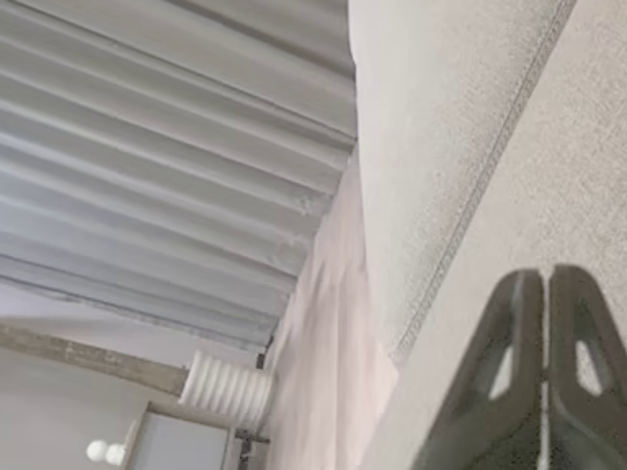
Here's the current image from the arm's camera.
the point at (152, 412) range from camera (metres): 3.3
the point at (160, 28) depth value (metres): 3.8
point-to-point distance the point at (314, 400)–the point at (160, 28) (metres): 1.9
